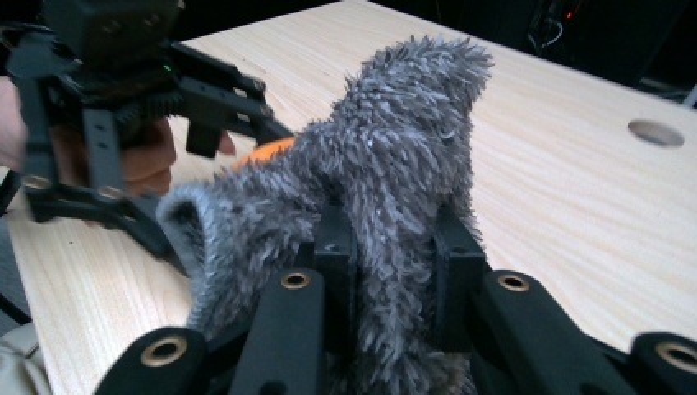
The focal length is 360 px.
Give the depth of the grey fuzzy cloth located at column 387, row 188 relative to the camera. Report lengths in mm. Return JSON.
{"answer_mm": 81}
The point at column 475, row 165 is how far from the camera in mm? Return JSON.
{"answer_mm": 327}
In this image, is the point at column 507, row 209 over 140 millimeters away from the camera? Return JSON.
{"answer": true}
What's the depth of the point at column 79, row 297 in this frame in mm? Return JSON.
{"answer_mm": 227}
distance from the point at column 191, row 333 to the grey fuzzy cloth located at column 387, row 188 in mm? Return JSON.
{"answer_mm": 48}
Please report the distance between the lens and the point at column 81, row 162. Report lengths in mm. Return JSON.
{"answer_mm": 156}
